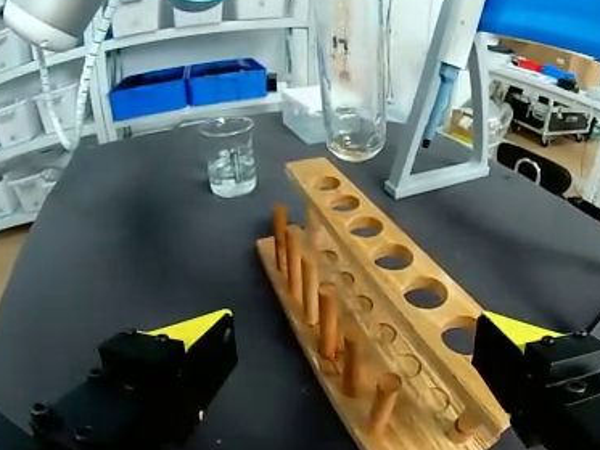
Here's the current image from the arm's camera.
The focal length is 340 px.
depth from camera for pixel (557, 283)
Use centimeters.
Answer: Maybe 24.5 cm.
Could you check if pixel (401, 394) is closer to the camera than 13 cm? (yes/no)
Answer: no
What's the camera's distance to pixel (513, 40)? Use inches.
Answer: Estimated at 94.8 in.
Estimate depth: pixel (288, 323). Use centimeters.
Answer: Looks like 24.9 cm.
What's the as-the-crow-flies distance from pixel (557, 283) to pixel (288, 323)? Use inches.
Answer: roughly 9.6 in
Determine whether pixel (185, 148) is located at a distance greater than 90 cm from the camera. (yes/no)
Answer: no
